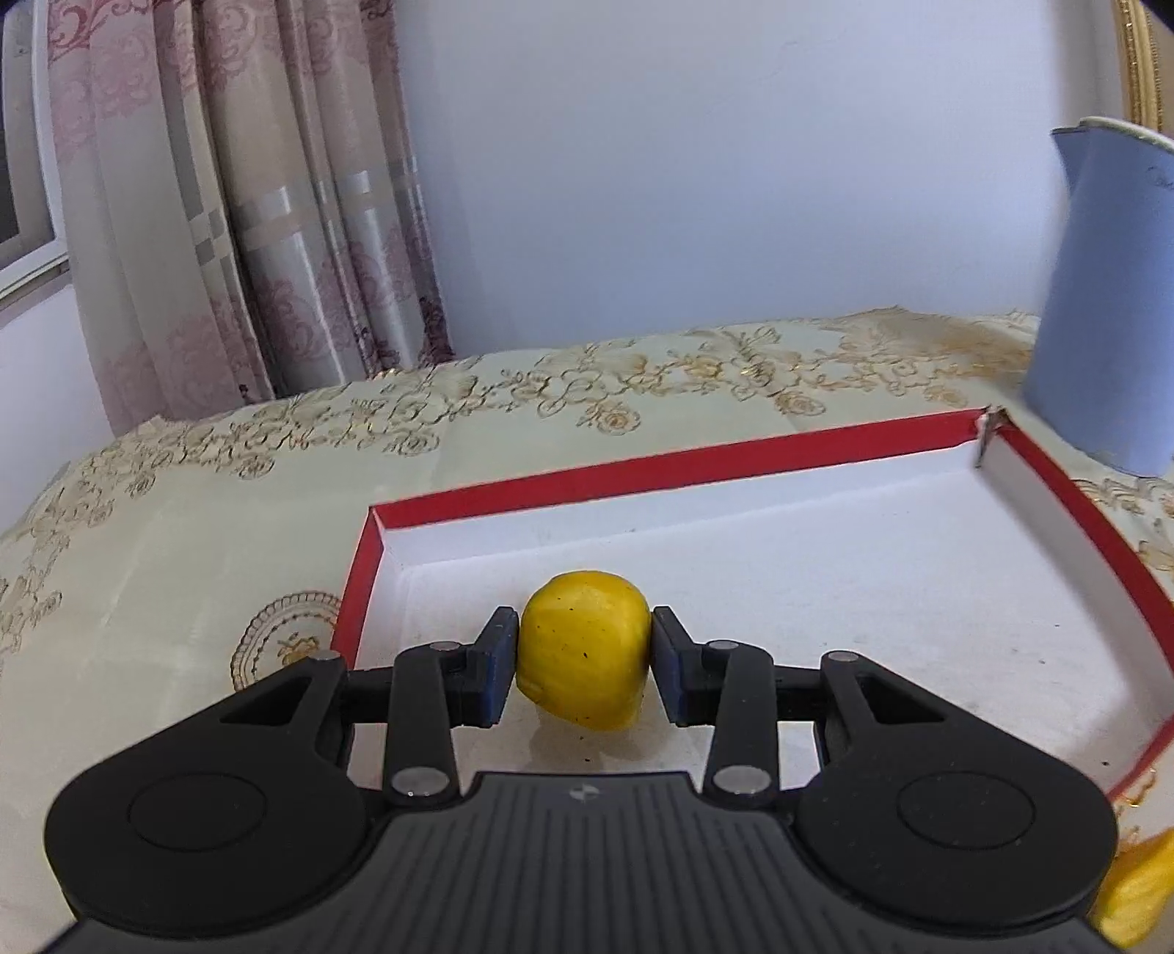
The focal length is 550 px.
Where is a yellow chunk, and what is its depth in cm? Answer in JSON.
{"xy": [585, 630], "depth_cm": 13.1}
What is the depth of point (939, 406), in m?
0.31
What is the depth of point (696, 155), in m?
0.81
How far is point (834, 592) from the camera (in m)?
0.20
